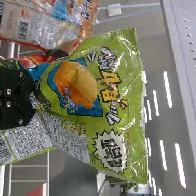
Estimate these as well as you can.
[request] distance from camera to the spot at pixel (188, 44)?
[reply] about 11.7 inches
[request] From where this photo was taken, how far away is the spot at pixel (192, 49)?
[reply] about 11.6 inches
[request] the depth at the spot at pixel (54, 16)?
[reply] about 11.7 inches
